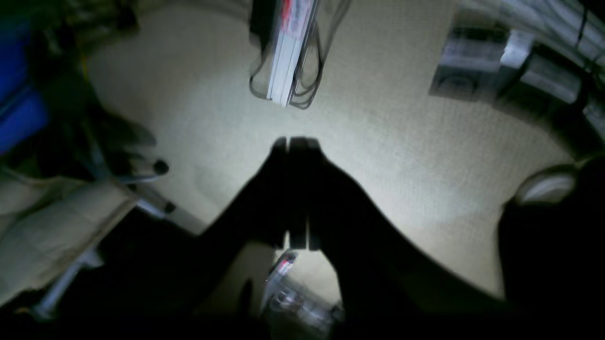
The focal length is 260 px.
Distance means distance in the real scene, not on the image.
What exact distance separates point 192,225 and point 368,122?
1464 mm

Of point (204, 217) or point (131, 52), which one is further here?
point (204, 217)

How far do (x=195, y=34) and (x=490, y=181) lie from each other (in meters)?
0.874

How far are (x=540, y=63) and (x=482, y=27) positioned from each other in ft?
0.371

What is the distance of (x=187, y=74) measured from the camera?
838mm

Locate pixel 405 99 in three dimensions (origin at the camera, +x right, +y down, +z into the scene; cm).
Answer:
(23.8, -16.3, 59.9)

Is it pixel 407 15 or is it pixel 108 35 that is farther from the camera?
pixel 108 35

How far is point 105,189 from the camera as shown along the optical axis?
968 millimetres

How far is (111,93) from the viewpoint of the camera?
3.498ft

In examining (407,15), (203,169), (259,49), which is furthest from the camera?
(203,169)

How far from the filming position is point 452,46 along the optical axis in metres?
0.480

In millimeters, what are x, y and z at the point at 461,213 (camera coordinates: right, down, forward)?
(458, 125, 745)

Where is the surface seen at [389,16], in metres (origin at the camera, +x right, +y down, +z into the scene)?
(0.170, -0.303, 0.508)

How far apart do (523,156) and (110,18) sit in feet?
3.812

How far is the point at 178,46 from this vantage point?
77.5cm

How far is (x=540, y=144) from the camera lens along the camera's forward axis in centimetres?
54.0

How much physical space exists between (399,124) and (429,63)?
0.157 m

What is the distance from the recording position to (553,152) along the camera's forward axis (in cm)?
53.8

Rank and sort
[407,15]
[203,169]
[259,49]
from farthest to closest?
[203,169] → [259,49] → [407,15]

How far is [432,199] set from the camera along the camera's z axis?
75.7 cm

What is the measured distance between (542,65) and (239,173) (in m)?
0.961

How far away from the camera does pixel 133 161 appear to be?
1.418 meters

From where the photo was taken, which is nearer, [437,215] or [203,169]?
[437,215]
